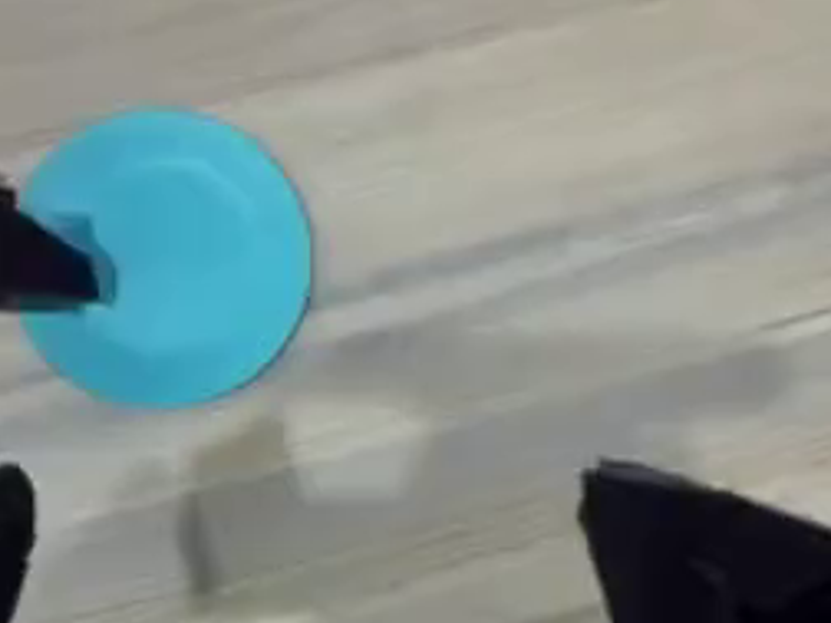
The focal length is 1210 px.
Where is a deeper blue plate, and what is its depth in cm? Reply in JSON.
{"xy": [163, 192], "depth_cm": 46.5}
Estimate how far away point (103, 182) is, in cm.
46.3
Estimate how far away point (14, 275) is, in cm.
37.9
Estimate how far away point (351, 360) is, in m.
0.47
